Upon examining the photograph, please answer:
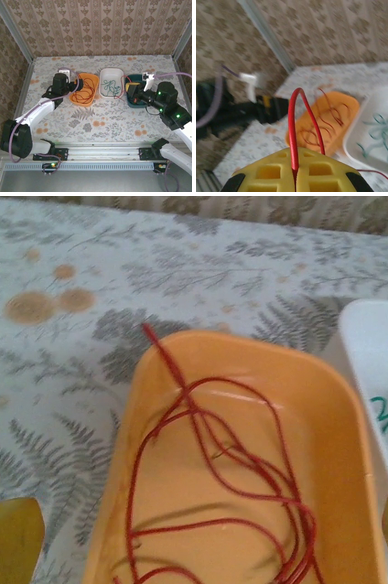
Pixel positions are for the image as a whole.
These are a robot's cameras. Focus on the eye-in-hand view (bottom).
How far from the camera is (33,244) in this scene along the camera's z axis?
1.180 ft

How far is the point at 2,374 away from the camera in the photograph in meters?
0.29

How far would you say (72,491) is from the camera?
0.830 ft

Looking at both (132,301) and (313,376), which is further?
(132,301)

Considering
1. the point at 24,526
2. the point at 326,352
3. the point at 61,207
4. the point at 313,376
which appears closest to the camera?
the point at 24,526

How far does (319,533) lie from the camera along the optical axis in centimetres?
25.9

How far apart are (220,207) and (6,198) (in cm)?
24.9

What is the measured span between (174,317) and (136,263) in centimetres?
8.0

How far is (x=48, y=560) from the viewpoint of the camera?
23.0 centimetres

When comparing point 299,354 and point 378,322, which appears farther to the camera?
point 378,322

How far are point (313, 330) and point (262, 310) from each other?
5.8cm

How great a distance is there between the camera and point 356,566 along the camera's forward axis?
0.22 m

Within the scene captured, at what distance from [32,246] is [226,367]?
239 mm

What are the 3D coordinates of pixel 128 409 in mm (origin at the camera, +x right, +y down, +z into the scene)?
(-40, 12, 219)

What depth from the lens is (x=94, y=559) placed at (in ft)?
0.58

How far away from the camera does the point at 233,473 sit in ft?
0.91

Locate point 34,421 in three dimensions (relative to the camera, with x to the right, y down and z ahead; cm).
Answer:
(-12.0, 2.4, 27.2)
